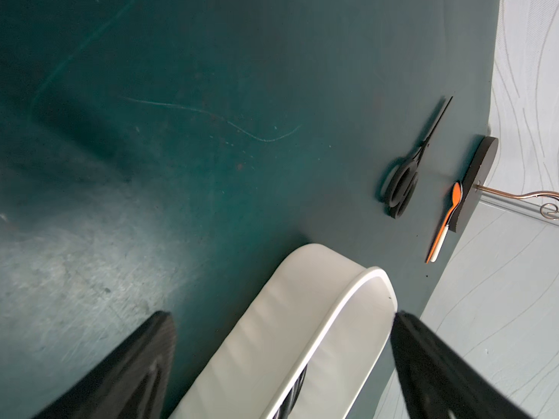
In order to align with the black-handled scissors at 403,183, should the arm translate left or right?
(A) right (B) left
(A)
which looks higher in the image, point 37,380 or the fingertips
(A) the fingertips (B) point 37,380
(A)
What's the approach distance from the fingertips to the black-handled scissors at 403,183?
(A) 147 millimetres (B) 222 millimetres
(B)
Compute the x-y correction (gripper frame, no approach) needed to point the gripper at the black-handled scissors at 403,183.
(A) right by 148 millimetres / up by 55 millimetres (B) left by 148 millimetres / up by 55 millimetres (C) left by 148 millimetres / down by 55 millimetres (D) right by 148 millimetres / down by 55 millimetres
(D)
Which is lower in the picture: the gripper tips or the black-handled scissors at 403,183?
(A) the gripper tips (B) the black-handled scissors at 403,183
(A)
